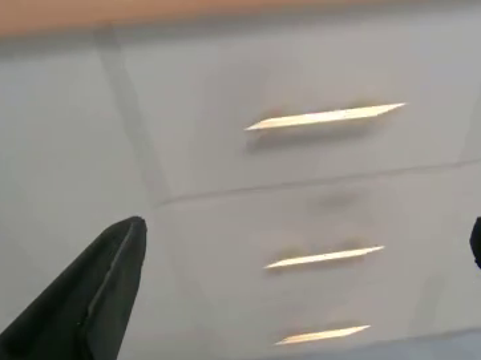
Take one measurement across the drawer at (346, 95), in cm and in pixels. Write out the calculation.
Physical span ≈ 37.3 cm
Edges: (140, 114), (480, 84)
Apparent span = √((480 - 140)² + (114 - 84)²) = 341 px
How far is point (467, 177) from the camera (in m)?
0.586
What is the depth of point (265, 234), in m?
0.603
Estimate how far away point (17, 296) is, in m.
0.619
